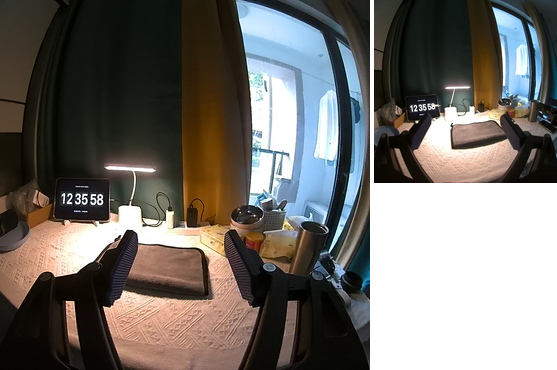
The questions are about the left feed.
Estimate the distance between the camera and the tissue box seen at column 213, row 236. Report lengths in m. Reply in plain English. The depth of the tissue box seen at column 213, row 236 is 0.531 m.
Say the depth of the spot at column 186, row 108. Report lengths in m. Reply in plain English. The distance from the camera to the spot at column 186, row 108 is 0.609 m.
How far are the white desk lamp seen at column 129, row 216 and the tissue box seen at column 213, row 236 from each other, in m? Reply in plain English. Measured point to point, the white desk lamp seen at column 129, row 216 and the tissue box seen at column 213, row 236 are 0.321 m apart.
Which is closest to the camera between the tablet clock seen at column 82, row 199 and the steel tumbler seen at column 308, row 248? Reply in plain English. The nearer to the camera, of the tablet clock seen at column 82, row 199 and the steel tumbler seen at column 308, row 248, is the steel tumbler.
